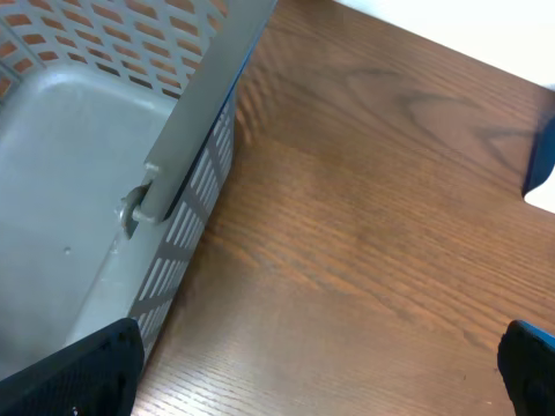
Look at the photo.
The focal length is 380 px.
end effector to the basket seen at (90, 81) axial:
14.0 inches
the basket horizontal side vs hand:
left
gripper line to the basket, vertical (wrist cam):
up: 0.7 inches
